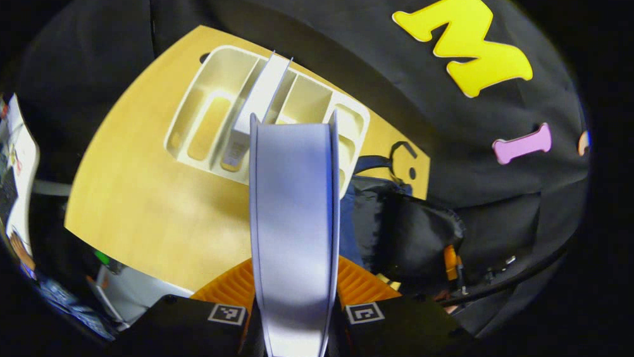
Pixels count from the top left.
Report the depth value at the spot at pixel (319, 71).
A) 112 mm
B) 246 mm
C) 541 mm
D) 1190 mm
C)
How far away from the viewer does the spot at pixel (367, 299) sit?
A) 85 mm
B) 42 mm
A)
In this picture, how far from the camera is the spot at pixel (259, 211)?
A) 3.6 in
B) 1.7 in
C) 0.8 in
A)
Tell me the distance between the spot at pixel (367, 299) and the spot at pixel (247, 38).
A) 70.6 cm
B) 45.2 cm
A)
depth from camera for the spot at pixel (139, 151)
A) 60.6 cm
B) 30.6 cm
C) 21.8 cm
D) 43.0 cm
B)
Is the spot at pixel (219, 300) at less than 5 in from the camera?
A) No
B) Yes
B)
